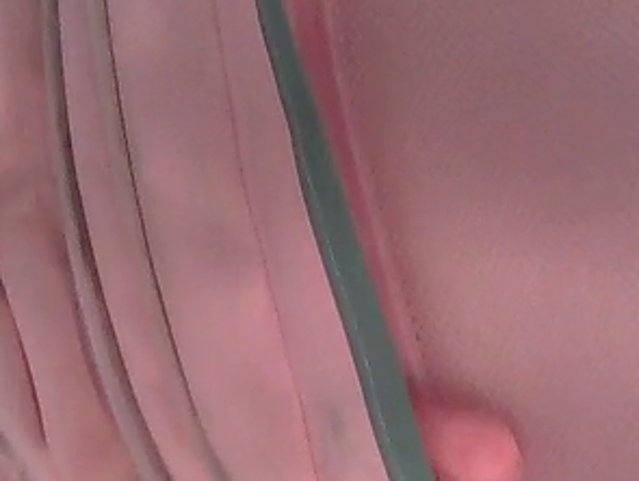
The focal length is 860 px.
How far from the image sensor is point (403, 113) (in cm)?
17.6

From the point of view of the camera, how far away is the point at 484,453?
16.4 cm

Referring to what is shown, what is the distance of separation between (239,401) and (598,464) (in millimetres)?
75

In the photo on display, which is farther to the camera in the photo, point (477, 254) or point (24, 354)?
point (24, 354)

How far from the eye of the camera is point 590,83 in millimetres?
167

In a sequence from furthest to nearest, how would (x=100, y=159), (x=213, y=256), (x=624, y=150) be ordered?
(x=100, y=159) > (x=213, y=256) > (x=624, y=150)

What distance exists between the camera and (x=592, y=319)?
0.528ft

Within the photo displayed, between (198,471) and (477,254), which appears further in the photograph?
(198,471)

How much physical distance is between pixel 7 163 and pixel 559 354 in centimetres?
15.3

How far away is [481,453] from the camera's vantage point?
0.538ft

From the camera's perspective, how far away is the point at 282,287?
176mm

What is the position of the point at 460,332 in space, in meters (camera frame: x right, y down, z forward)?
(0.028, 0.018, 0.167)

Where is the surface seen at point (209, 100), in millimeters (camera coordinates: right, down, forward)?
(-24, -30, 188)

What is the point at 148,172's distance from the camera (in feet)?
0.643

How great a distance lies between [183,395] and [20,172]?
8.2cm

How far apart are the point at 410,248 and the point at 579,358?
3.9 cm

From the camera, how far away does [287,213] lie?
17.5 centimetres

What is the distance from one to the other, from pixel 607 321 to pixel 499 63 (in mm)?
55

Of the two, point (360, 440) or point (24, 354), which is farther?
point (24, 354)

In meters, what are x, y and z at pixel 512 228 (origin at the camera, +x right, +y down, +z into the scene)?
(0.037, -0.002, 0.166)

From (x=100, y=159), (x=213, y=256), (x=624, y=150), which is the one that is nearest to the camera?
(x=624, y=150)

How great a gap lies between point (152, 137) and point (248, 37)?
0.032 metres

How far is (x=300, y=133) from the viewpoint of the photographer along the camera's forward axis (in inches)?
6.82
